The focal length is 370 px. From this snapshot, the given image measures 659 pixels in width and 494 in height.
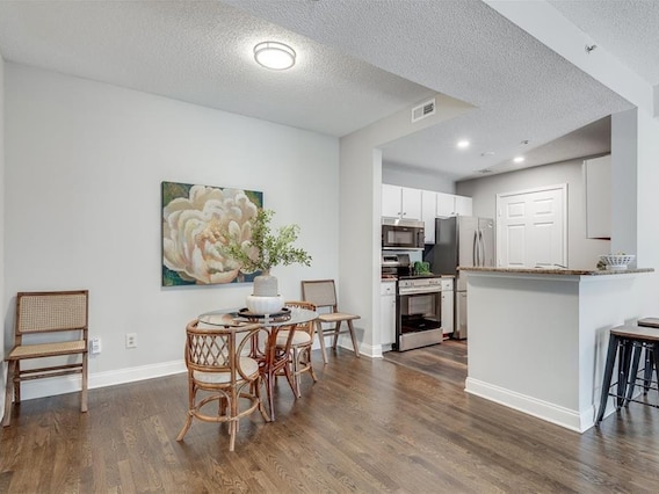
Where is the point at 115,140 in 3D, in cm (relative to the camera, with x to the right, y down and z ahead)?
(-196, -98, 351)

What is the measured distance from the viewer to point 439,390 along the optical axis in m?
3.26

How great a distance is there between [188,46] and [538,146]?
3.84m

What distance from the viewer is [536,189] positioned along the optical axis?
5.43 m

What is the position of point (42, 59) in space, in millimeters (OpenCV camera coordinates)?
(-2292, -1499, 3076)

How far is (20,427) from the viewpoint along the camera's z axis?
2.65 metres

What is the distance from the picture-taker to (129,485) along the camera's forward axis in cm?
198

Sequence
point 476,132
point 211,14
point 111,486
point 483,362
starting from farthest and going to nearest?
point 476,132, point 483,362, point 211,14, point 111,486

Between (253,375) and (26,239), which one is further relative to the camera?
(26,239)

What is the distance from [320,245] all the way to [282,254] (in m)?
1.79

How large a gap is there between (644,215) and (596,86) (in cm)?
123

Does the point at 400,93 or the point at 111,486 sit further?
the point at 400,93

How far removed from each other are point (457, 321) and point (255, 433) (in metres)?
3.58

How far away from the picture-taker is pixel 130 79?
3384 mm

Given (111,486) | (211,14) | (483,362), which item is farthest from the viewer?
(483,362)

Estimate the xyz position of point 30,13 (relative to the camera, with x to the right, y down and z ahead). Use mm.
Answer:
(-1951, -1530, 2519)

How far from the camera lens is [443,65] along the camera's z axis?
2560 mm

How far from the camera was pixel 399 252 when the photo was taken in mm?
5421

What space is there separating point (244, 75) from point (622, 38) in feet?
9.65

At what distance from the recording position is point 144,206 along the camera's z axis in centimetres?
365

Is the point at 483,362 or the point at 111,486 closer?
the point at 111,486

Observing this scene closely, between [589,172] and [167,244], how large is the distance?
4189mm

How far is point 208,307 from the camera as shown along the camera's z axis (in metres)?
3.98
